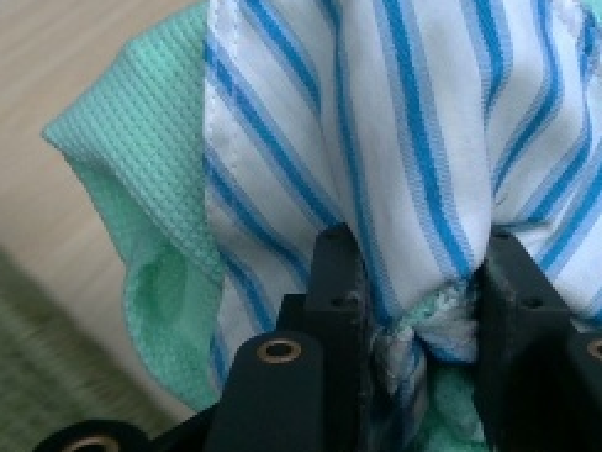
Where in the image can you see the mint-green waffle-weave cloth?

(131,146)

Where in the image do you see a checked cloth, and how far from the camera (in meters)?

I can't answer that: there isn't a checked cloth in the photo.

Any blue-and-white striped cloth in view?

Yes.

